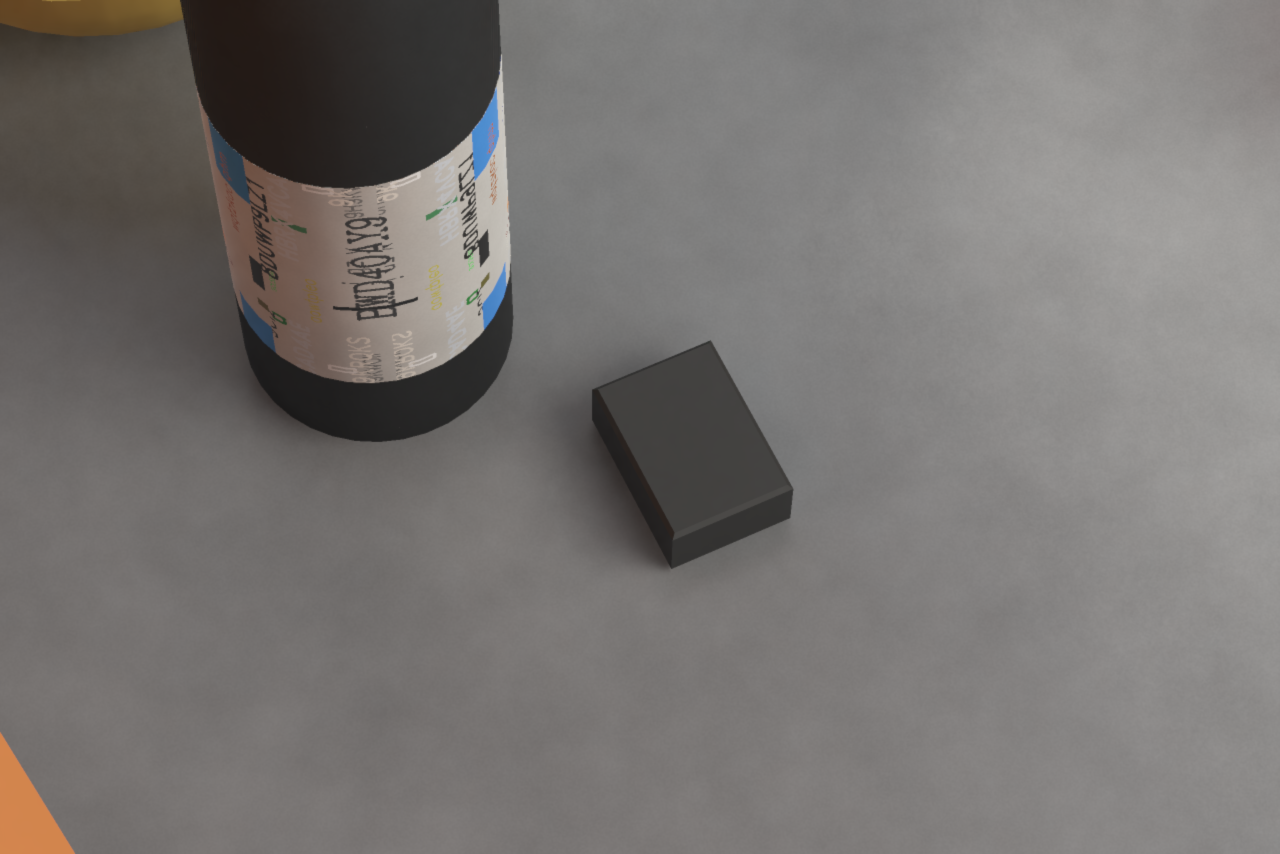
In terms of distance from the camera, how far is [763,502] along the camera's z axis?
1091mm

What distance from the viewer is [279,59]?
3.057 ft

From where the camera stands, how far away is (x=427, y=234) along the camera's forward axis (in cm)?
102.1

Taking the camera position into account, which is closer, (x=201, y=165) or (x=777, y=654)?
(x=777, y=654)

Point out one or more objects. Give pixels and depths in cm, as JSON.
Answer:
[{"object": "block", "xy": [691, 454], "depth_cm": 109.6}]

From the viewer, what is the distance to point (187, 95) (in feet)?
3.884

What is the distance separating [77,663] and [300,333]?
125 millimetres

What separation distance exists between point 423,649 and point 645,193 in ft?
0.590

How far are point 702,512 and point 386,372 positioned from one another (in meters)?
0.107

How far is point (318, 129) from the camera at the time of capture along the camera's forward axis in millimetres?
960

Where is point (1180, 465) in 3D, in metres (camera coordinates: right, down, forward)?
(0.173, 0.012, 1.122)

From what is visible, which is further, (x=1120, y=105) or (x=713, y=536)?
(x=1120, y=105)

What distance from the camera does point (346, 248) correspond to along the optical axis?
3.332 feet

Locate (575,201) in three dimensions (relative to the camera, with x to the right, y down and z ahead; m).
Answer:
(-0.021, -0.075, 1.166)

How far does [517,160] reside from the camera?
1.173 meters

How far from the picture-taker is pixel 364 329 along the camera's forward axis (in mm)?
1058

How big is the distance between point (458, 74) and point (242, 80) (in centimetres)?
5.9
